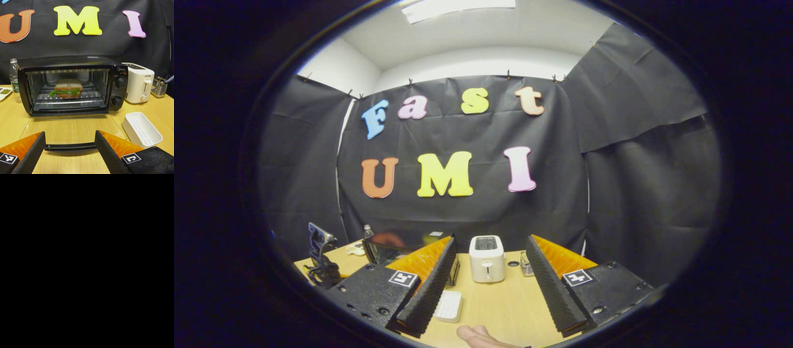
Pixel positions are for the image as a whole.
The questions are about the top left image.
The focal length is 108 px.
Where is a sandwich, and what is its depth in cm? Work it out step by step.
Pixel: (67, 88)
Endpoints: (54, 88), (82, 88)
Span in pixels = 82 - 54 = 28 px
Real span ~ 9.8 cm
Depth = focal length * real span / span in pixels = 108 * 9.8 / 28 = 37.8 cm
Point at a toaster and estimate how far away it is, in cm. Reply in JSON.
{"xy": [138, 82], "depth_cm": 35.2}
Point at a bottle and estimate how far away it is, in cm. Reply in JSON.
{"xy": [14, 76], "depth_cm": 41.0}
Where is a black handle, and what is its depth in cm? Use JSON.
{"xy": [70, 146], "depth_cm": 21.0}
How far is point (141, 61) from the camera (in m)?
0.70
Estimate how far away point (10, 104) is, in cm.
43.0
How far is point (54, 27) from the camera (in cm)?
62.3
